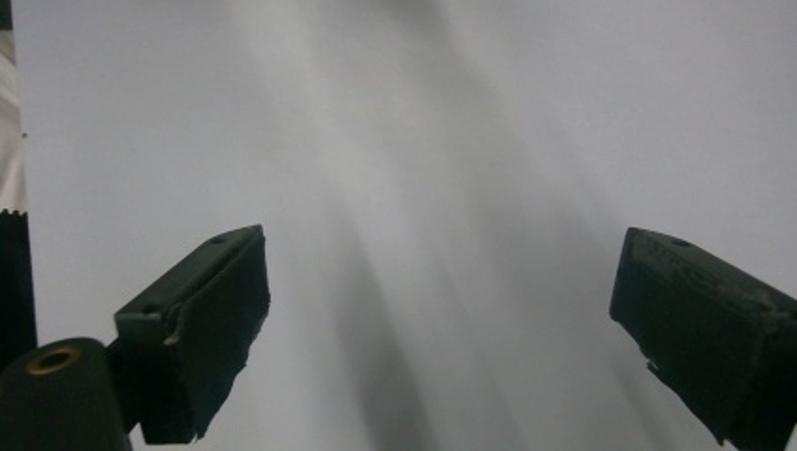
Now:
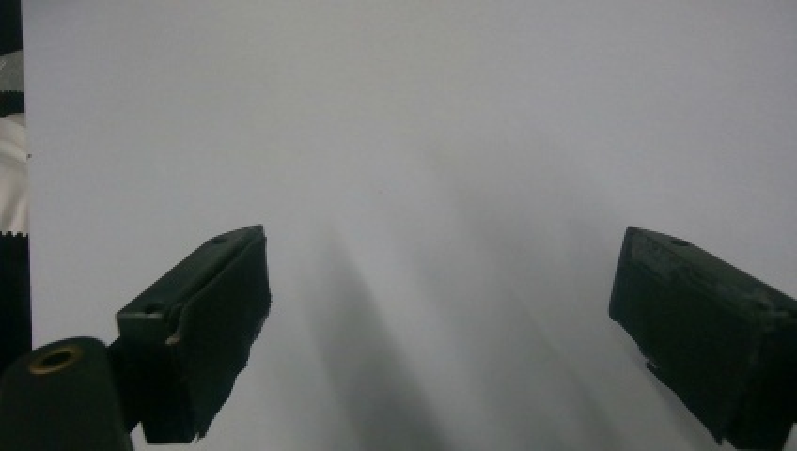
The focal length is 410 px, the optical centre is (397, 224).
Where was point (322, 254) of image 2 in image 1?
[324, 314]
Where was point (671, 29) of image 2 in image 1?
[705, 125]
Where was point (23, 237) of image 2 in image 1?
[20, 216]
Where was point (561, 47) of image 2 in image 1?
[593, 123]
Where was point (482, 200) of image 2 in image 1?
[484, 286]
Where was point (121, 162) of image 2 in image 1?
[123, 161]
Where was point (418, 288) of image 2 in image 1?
[410, 368]
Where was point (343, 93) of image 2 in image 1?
[364, 128]
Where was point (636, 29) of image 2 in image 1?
[671, 117]
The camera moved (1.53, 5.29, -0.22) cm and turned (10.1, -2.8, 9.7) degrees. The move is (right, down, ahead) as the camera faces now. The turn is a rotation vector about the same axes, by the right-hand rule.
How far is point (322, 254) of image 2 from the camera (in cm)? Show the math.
Match in image 1: (324, 314)
Lens distortion: small
Without the rotation = (324, 314) rotated by (-10.1, 2.8, -9.7) degrees = (364, 403)
Disparity in y = 403 − 254 = 149 px
Pixels from centre = 403 − 224 = 179 px
Depth = (focal length × move down − pixels from centre × move ahead) / disparity = (410 × 5.29 − 179 × (-0.22)) / 149 = (2168.9 − (-39.38)) / 149 = 2208.28 / 149 = 14.8 cm
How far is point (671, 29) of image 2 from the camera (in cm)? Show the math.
Match in image 1: (705, 125)
Lens distortion: small
Without the rotation = (705, 125) rotated by (-10.1, 2.8, -9.7) degrees = (710, 145)
Disparity in y = 145 − 29 = 116 px
Pixels from centre = 145 − 224 = -79 px
Depth = (focal length × move down − pixels from centre × move ahead) / disparity = (410 × 5.29 − (-79) × (-0.22)) / 116 = (2168.9 − 17.38) / 116 = 2151.52 / 116 = 18.5 cm
